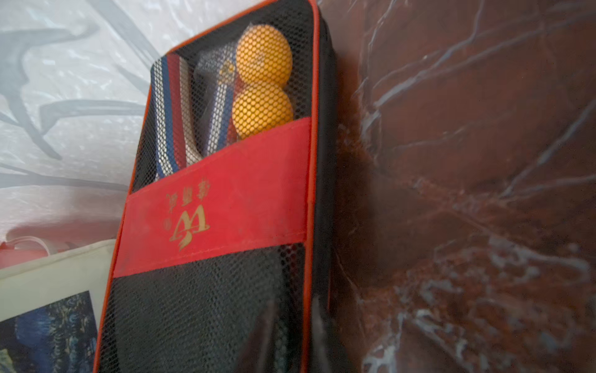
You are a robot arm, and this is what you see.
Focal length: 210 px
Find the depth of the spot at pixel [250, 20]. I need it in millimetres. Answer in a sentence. Measured from the camera, the spot at pixel [250, 20] is 141 mm away.
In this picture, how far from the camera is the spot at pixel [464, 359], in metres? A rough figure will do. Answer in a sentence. The spot at pixel [464, 359] is at a depth of 0.08 m.
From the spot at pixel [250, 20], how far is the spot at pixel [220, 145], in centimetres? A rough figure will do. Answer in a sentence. The spot at pixel [220, 145] lies at a distance from the spot at pixel [250, 20] of about 8 cm.
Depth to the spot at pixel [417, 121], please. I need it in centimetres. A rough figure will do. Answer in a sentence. Measured from the camera, the spot at pixel [417, 121] is 10 cm away.
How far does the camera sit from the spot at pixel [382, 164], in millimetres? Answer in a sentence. The spot at pixel [382, 164] has a depth from the camera of 114 mm.
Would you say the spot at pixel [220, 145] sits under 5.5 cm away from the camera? Nope
